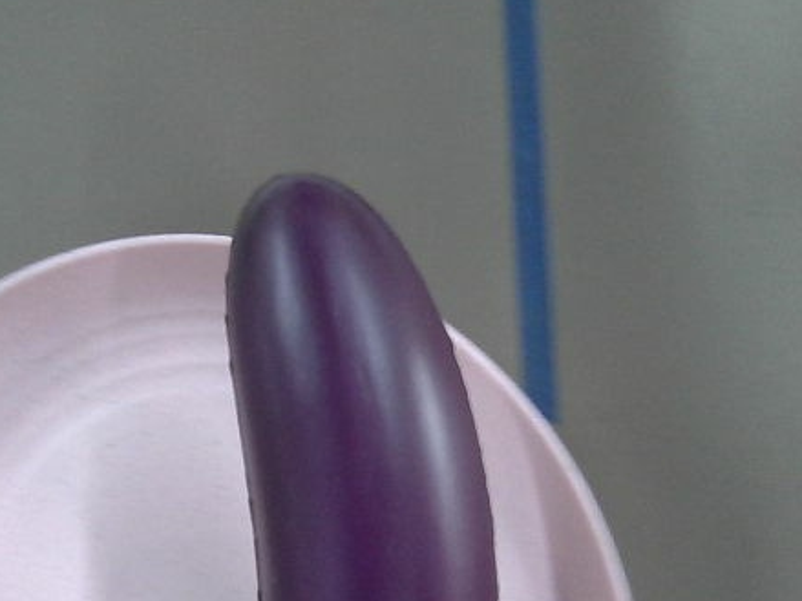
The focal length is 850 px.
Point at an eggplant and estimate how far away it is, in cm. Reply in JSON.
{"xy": [357, 527], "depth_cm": 13.2}
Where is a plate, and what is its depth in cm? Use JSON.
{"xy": [2, 581], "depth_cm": 25.4}
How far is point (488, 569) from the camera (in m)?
0.145
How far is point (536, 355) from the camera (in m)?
0.246
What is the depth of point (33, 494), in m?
0.255
